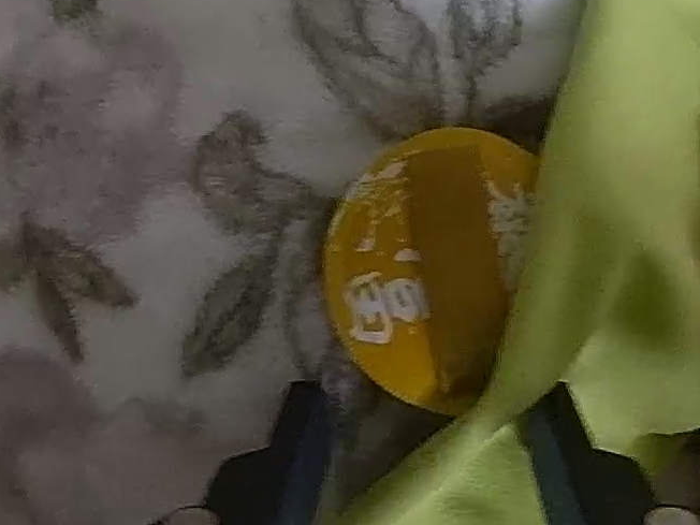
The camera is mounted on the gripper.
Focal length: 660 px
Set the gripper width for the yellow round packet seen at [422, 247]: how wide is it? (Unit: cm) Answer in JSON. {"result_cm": 3.5}
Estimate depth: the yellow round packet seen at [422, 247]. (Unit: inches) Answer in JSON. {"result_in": 4.5}
